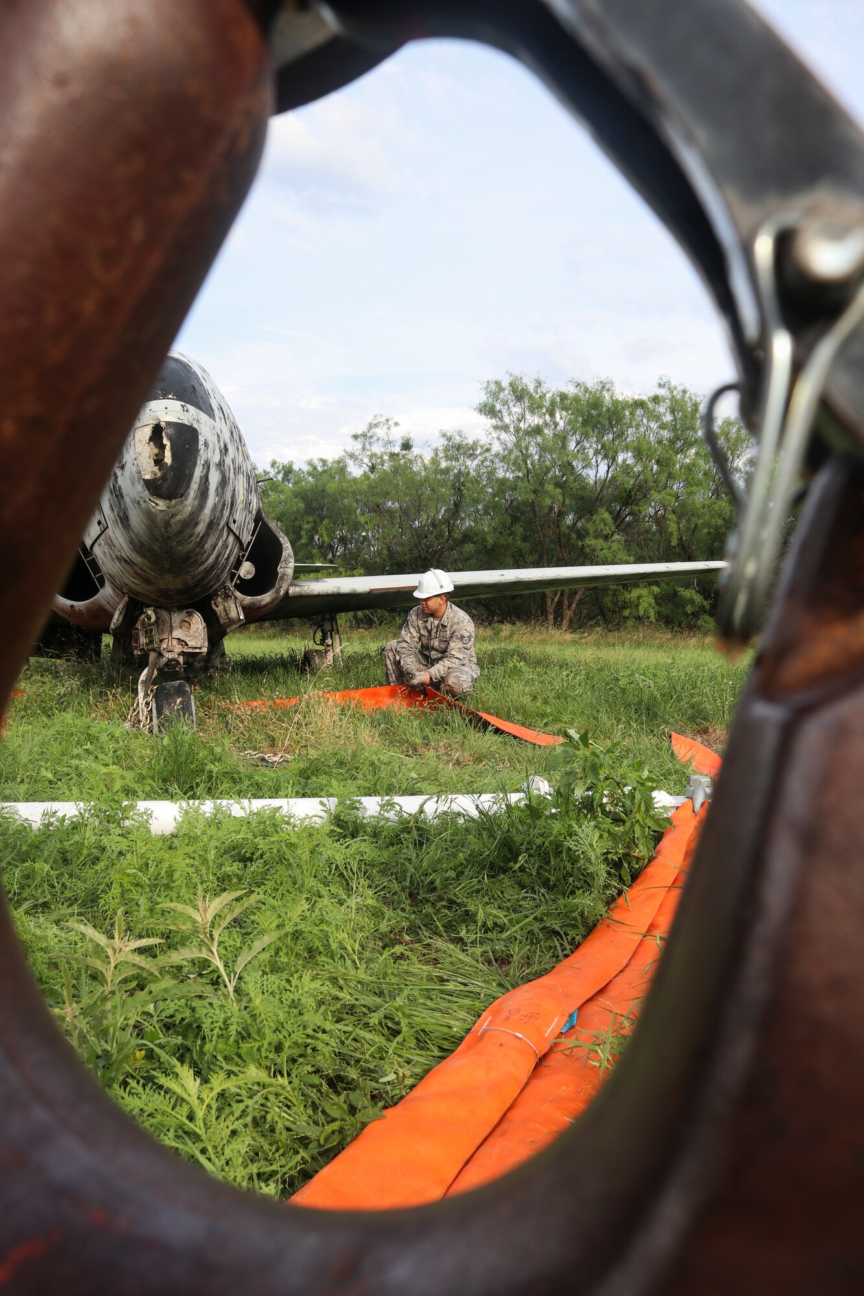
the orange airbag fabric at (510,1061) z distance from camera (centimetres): 259.6
